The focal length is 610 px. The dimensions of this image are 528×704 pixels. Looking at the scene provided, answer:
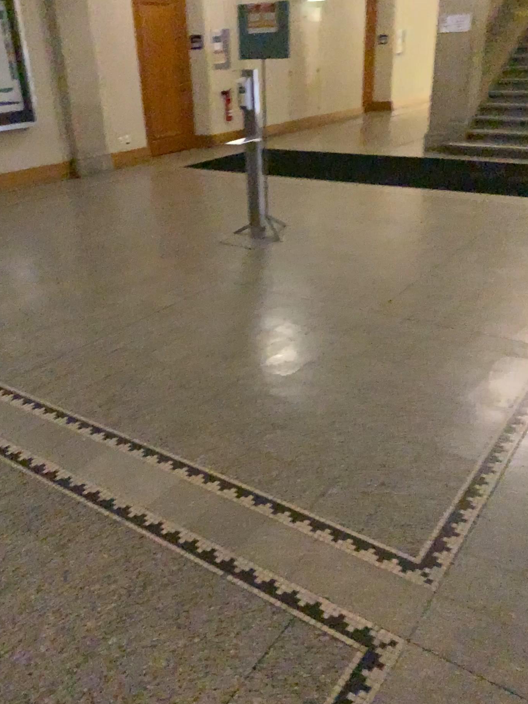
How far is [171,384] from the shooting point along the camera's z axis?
3.04 metres

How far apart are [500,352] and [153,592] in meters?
2.21

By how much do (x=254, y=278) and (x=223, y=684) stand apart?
10.4ft

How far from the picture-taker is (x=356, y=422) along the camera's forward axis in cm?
269

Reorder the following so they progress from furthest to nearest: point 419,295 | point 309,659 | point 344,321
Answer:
point 419,295, point 344,321, point 309,659

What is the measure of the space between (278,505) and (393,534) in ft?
1.36

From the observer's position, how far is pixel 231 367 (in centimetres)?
319

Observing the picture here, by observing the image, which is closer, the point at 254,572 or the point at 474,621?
the point at 474,621

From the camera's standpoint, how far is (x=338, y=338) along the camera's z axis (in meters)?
3.47

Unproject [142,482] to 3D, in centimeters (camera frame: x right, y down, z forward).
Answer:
(-47, 50, 234)

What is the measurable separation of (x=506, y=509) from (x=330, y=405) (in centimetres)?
92

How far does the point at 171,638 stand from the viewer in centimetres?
170

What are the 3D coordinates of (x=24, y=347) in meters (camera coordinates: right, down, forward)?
(-1.38, -0.03, 3.51)

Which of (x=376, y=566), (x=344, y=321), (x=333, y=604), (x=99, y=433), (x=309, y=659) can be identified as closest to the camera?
(x=309, y=659)

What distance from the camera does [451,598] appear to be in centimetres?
181

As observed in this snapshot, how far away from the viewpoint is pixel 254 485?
2.31 m

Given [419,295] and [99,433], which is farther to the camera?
[419,295]

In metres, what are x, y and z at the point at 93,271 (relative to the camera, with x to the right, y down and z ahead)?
(-1.30, -0.61, 4.65)

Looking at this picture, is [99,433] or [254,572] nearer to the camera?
[254,572]

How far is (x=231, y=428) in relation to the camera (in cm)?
267

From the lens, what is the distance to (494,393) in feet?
9.35

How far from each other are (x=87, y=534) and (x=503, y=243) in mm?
4102

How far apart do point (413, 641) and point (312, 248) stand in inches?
145
